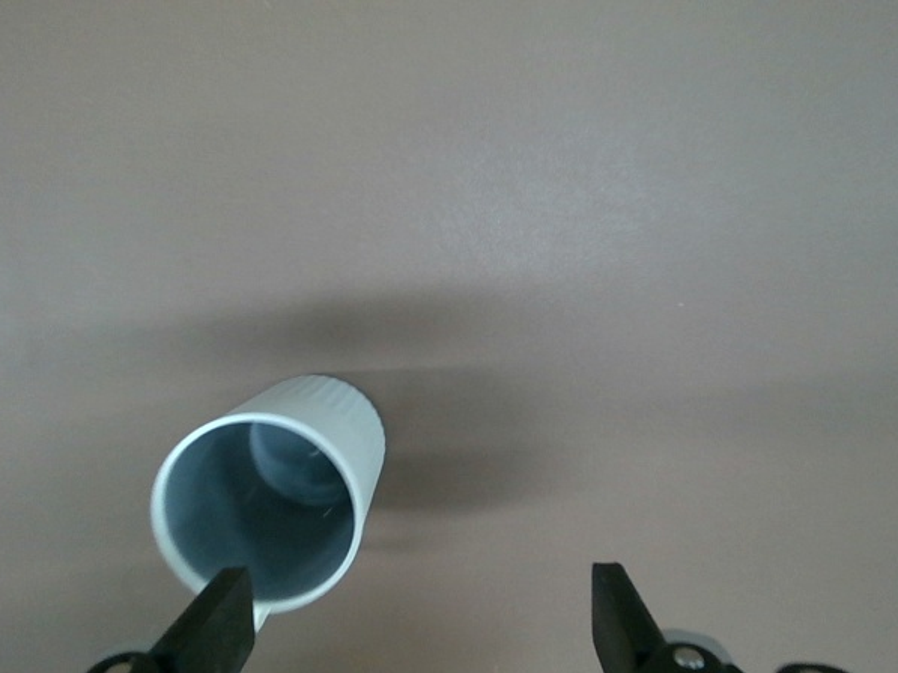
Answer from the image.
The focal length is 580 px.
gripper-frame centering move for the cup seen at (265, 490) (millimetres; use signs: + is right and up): -95, -27
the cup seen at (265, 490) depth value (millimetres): 319
